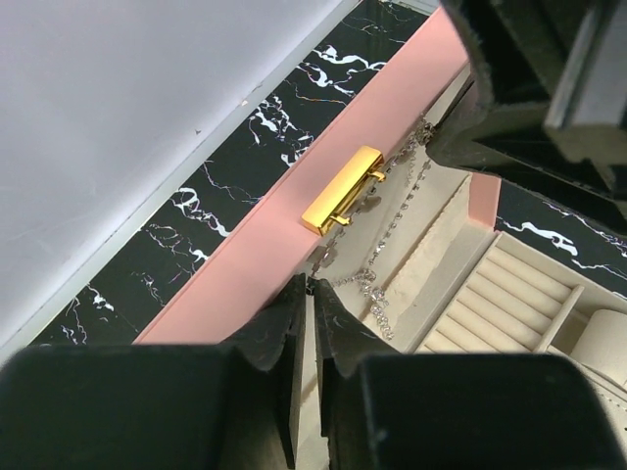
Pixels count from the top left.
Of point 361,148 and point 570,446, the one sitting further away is point 361,148.
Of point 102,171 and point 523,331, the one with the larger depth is point 102,171.
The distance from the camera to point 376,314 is twenty-five centimetres.
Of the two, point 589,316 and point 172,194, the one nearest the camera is point 589,316.
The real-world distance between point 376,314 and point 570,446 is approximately twenty-two centimetres.
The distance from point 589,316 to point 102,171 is forty-three centimetres.
